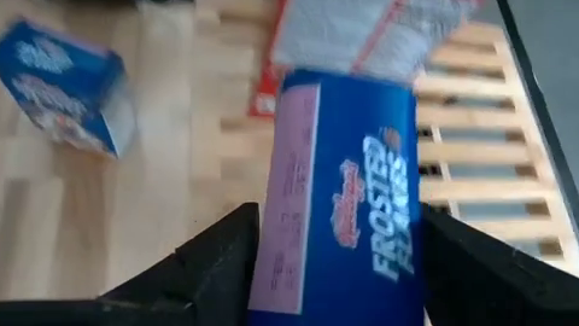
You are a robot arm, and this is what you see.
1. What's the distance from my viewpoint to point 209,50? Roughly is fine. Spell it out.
Twenty-four centimetres.
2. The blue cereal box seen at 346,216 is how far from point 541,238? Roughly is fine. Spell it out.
Twenty-three centimetres.
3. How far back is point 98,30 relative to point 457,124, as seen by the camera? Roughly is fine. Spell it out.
Fifteen centimetres.
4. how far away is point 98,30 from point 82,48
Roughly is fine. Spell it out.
Seventeen centimetres.
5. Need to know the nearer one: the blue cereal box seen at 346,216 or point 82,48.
The blue cereal box seen at 346,216.
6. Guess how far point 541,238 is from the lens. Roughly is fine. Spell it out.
Twenty-six centimetres.
